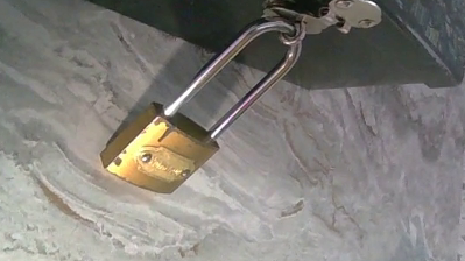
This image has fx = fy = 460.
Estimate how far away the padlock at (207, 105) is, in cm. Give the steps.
Actual size ~ 7.4 cm
Opposite edges: (125, 180), (299, 23)
Size in the image = sqrt((299 - 125)**2 + (180 - 23)**2) = 234 px
Depth = focal length * actual size / size in the image = 460 * 7.4 / 234 = 14.5 cm
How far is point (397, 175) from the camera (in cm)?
41.3
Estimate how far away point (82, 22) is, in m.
0.141
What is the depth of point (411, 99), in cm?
44.3
